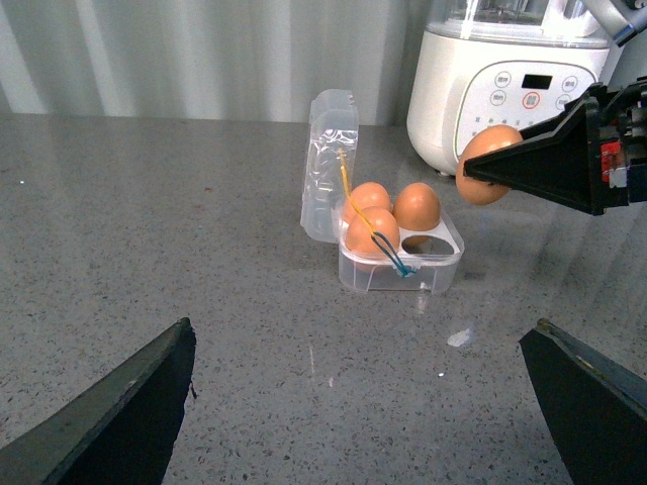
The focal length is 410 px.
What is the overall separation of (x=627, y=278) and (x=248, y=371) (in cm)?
34.4

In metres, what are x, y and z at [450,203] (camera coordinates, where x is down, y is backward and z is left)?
(-0.053, -0.470, -0.149)

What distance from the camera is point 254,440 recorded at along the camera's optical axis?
21.4 cm

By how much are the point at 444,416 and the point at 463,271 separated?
156mm

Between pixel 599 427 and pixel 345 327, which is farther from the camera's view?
pixel 345 327

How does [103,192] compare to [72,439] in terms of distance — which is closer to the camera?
[72,439]

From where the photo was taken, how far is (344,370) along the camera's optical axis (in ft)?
0.838

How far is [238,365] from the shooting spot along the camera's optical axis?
0.836ft

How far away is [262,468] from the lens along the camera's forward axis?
0.202 metres

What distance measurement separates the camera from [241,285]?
0.322 meters

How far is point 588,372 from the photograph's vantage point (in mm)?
79

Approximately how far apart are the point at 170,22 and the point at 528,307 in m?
0.656

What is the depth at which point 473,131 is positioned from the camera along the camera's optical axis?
18.22 inches

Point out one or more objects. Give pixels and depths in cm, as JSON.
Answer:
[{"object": "egg", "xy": [482, 190], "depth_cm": 27.2}]

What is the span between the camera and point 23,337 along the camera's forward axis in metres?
0.266

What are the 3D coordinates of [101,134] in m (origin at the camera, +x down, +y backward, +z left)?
(-0.178, -0.625, 0.345)

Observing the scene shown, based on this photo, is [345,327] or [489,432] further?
[345,327]

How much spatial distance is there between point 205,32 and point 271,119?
0.171 m
